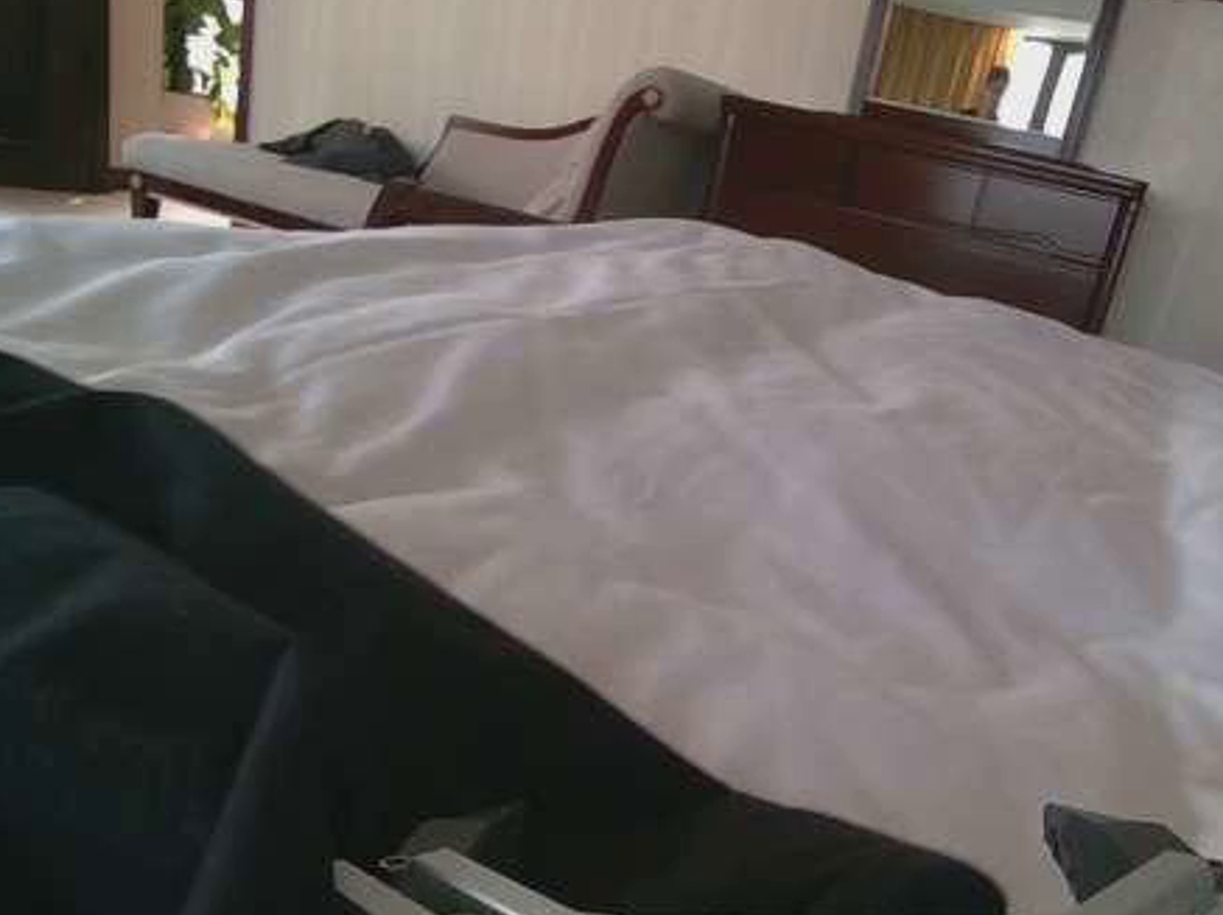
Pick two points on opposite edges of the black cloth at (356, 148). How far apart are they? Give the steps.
Physical size ≈ 40.9 cm
Opposite edges: (293, 134), (413, 161)
Size in pixels = sqrt((413 - 293)^2 + (161 - 134)^2) = 123 px
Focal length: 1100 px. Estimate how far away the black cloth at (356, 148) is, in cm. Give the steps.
Distance = focal length * physical size / size in pixels = 1100 * 40.9 / 123 = 365.8 cm
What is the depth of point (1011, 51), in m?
3.14
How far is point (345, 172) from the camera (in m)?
3.63
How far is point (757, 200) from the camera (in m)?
3.08
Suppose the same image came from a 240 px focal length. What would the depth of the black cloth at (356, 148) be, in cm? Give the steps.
Distance = focal length * physical size / size in pixels = 240 * 40.9 / 123 = 79.8 cm
